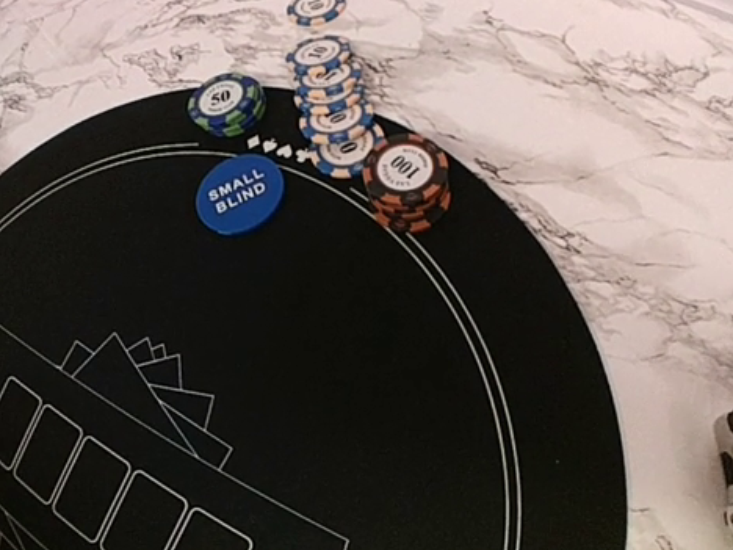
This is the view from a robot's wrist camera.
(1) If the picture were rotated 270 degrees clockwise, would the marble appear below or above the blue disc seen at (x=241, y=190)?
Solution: above
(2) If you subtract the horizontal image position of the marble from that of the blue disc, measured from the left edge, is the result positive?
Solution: no
